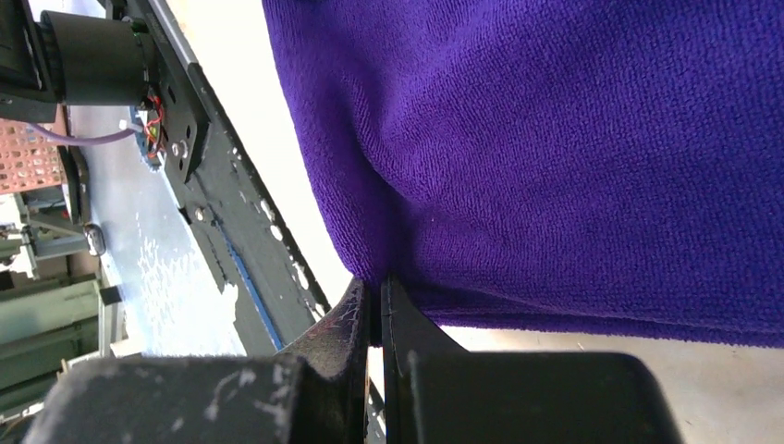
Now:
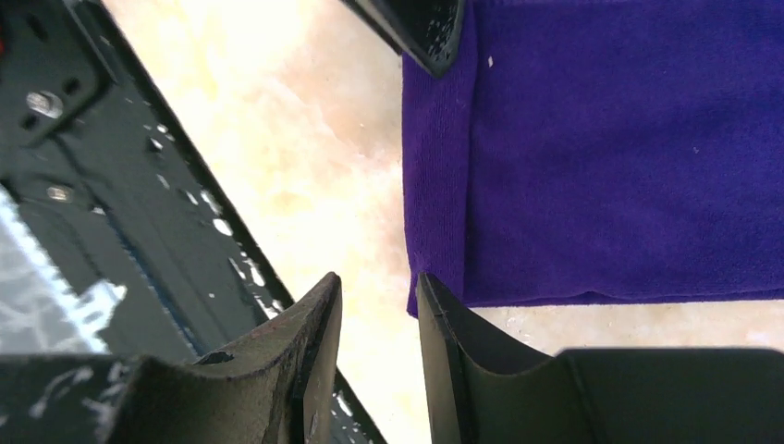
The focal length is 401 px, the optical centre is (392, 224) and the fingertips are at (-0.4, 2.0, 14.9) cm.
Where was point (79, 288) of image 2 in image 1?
[220, 287]
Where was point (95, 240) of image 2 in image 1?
[220, 249]
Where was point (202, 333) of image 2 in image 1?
[282, 330]
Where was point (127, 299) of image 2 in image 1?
[239, 297]
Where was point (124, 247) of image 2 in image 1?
[232, 254]
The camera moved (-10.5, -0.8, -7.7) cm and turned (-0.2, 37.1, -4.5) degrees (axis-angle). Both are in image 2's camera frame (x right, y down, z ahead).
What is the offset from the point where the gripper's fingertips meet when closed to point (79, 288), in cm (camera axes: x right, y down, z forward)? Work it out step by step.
In image 1: (220, 287)
Lens distortion: small
Without the rotation = (220, 287) rotated by (0.2, -37.1, 4.5) degrees = (-323, 297)
Shift in x = -323 - 79 = -402 px
Pixels from centre = -323 - 392 = -715 px
Depth = (focal length · move right - pixels from centre · move ahead) / shift = (401 · (-10.5) - (-715) · (-7.7)) / (-402) = (-4210.5 - 5505.5) / (-402) = -9716 / (-402) = 24.2 cm
Right of the camera ≈ -19.2 cm
Down from the camera ≈ 3.9 cm
From the fingertips = (right, down, depth) - fingertips = (-19.2, 3.9, 24.2) - (-0.4, 2.0, 14.9) = (-18.8, 1.9, 9.3) cm
Would closing now pinch that exact spot? no
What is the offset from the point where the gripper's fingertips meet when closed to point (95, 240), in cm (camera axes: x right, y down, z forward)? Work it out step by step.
In image 1: (220, 249)
Lens distortion: small
Without the rotation = (220, 249) rotated by (0.2, -37.1, 4.5) degrees = (-315, 227)
Shift in x = -315 - 95 = -410 px
Pixels from centre = -315 - 392 = -707 px
Depth = (focal length · move right - pixels from centre · move ahead) / shift = (401 · (-10.5) - (-707) · (-7.7)) / (-410) = (-4210.5 - 5443.9) / (-410) = -9654.4 / (-410) = 23.5 cm
Right of the camera ≈ -17.6 cm
Down from the camera ≈ 1.0 cm
From the fingertips = (right, down, depth) - fingertips = (-17.6, 1.0, 23.5) - (-0.4, 2.0, 14.9) = (-17.2, -1.0, 8.6) cm
Would closing now pinch that exact spot? no
